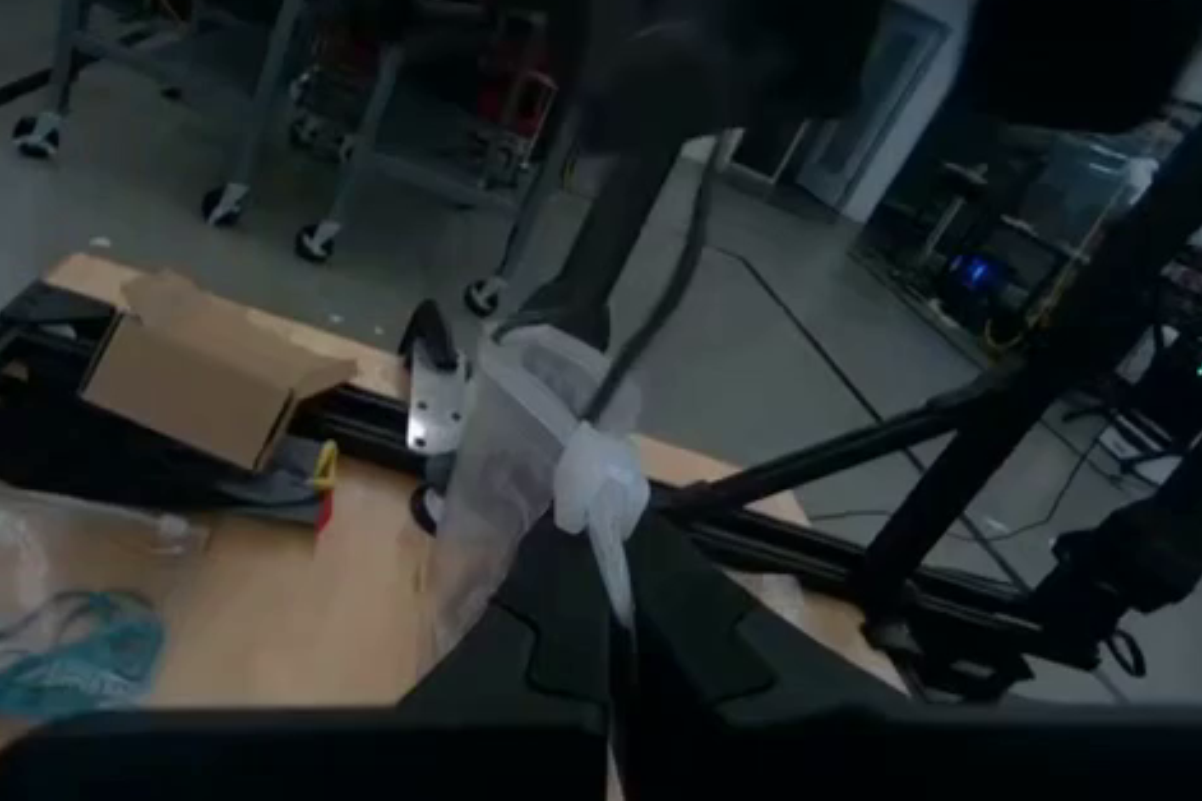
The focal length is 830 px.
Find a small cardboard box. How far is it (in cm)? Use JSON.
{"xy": [207, 378], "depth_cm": 45.7}
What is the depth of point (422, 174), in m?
2.741
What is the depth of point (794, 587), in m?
0.716
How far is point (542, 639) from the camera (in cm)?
6.8
